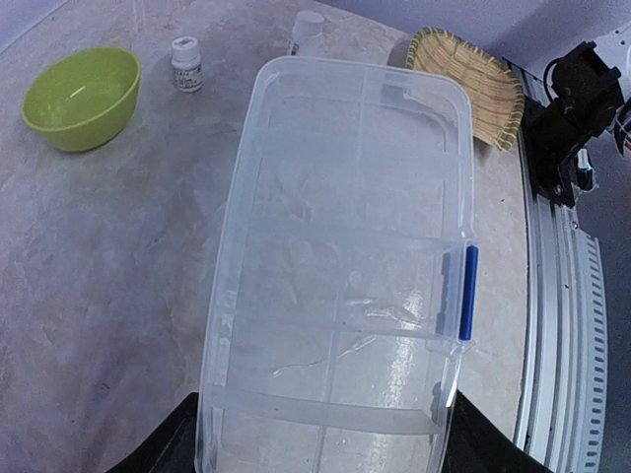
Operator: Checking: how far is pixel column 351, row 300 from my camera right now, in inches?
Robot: 3.2 in or so.
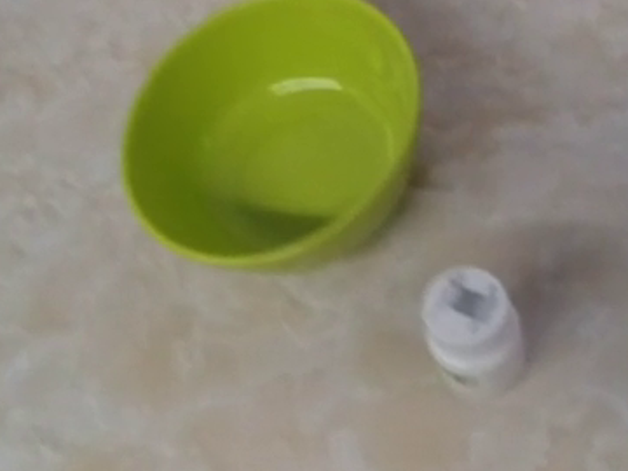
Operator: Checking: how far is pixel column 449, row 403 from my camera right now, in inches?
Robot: 11.7 in or so.
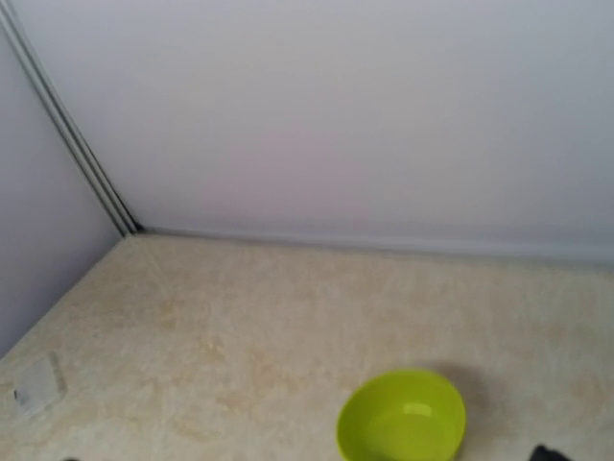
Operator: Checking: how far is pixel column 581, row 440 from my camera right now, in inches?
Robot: 14.3 in or so.
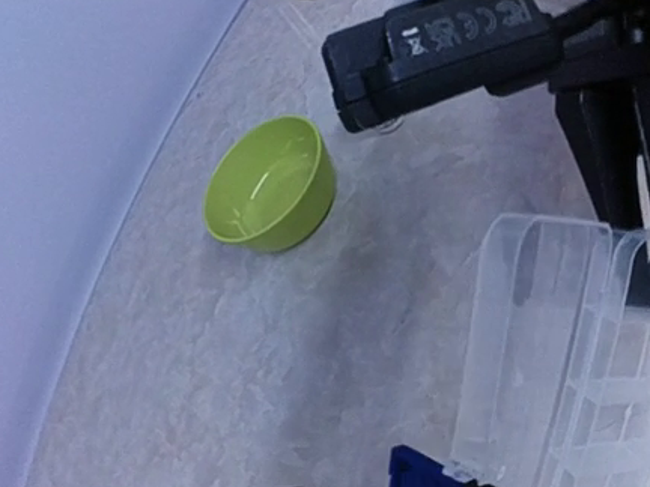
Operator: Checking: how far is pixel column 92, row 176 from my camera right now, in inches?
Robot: 23.5 in or so.
